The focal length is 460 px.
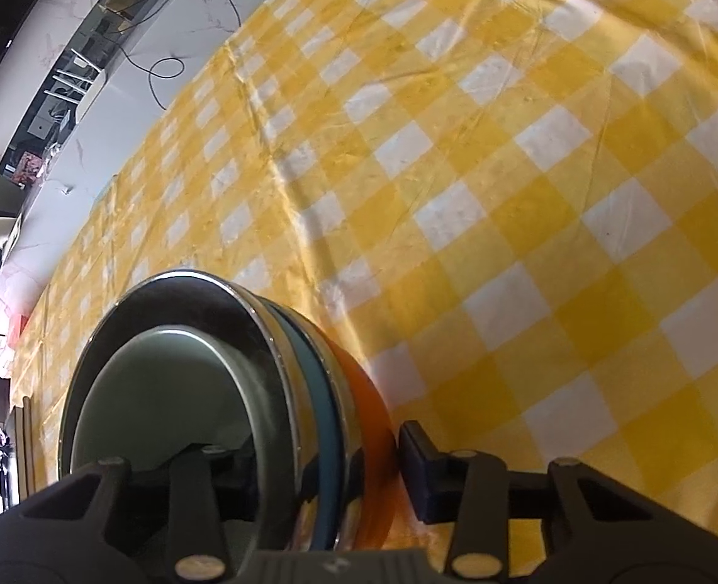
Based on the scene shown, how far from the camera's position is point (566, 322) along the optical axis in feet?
0.57

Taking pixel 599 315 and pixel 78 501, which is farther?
pixel 599 315

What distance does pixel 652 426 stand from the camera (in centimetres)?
14.1

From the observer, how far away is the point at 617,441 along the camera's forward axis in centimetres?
14.7

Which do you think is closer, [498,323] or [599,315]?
[599,315]

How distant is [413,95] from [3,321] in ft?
7.59

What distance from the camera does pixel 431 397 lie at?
0.656 feet

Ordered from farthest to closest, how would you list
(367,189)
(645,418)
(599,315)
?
1. (367,189)
2. (599,315)
3. (645,418)

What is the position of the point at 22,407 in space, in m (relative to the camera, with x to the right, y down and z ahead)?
(-0.472, 0.157, 0.526)

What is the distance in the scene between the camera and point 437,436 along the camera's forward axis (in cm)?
19.2

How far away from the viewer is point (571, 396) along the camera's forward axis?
0.538 ft

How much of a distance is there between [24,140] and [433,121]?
1.98 m

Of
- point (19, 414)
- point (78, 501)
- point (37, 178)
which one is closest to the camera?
point (78, 501)

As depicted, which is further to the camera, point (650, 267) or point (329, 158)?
point (329, 158)

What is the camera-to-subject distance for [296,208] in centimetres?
29.4

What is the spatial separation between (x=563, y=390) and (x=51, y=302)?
67.0 centimetres

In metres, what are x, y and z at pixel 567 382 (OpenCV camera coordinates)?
(0.081, 0.034, 0.167)

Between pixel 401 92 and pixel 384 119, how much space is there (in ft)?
0.07

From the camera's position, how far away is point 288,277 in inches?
10.99

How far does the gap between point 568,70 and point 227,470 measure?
234mm

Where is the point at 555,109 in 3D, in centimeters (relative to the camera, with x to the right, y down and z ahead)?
(9.7, -9.1, 20.6)

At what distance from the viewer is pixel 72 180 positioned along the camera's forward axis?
1.49 meters

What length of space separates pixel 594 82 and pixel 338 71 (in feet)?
0.62
